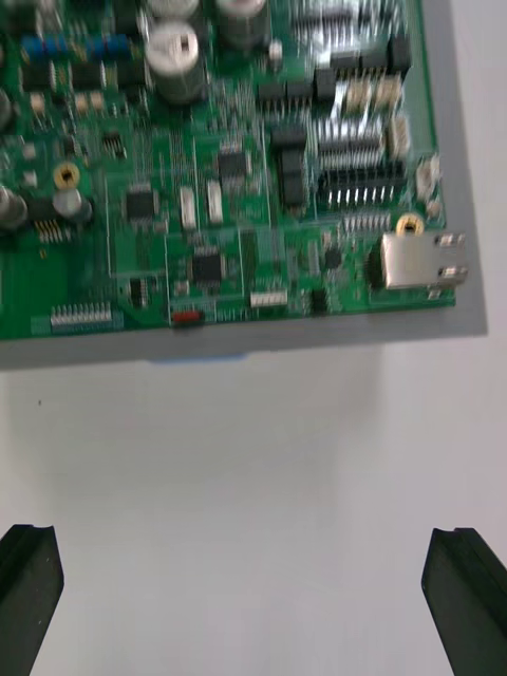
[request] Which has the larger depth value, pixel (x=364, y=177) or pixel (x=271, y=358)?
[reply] Pixel (x=271, y=358) is the more distant one.
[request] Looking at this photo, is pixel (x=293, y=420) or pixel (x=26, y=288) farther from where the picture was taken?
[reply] Pixel (x=293, y=420) is further.
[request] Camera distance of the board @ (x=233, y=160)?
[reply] The board @ (x=233, y=160) sits about 145 millimeters away.
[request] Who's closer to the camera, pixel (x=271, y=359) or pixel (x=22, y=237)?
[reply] The closer one is pixel (x=22, y=237).
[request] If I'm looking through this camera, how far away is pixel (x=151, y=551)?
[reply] About 280 millimeters from the camera.
